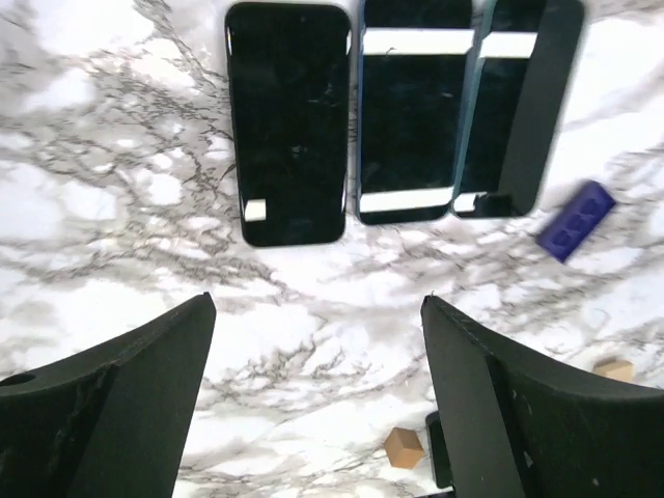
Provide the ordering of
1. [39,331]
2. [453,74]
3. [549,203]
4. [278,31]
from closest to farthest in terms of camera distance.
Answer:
[278,31] → [453,74] → [39,331] → [549,203]

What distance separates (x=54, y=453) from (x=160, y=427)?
41 millimetres

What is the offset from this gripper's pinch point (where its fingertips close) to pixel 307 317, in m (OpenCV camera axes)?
(-0.015, 0.032, 0.171)

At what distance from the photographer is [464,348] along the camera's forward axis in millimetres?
103

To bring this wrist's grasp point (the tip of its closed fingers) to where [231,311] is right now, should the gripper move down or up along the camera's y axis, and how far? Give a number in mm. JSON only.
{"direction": "down", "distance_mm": 24}

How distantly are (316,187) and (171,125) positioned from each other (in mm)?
96

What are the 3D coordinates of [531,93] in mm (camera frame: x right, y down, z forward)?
(132, -107, 270)

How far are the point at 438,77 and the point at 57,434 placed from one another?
0.846 feet

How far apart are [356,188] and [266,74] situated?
0.093 meters

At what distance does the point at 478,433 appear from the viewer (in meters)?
0.093

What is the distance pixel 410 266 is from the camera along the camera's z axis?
320 millimetres

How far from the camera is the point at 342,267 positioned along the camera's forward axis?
0.307 m

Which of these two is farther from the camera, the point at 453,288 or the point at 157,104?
the point at 453,288

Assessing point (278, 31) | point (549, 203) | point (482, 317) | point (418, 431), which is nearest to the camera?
point (278, 31)

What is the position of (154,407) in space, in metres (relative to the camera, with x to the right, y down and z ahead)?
(-0.045, 0.038, 0.101)

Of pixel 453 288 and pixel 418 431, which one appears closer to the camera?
pixel 453 288

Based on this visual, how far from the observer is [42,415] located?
62 mm

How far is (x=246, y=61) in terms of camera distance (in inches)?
8.97

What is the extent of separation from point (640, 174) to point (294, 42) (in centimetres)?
29.6

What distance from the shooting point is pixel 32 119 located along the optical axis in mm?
225

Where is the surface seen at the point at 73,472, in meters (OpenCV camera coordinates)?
(-0.045, 0.038, 0.070)

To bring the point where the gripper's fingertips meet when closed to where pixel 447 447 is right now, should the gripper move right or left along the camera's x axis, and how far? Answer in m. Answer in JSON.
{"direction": "right", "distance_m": 0.040}

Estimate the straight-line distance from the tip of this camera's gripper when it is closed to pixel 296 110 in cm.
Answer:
14.3

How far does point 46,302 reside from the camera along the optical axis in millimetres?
272

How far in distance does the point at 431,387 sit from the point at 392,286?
12.4 cm

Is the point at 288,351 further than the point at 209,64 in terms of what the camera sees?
Yes

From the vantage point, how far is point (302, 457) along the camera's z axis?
1.272ft
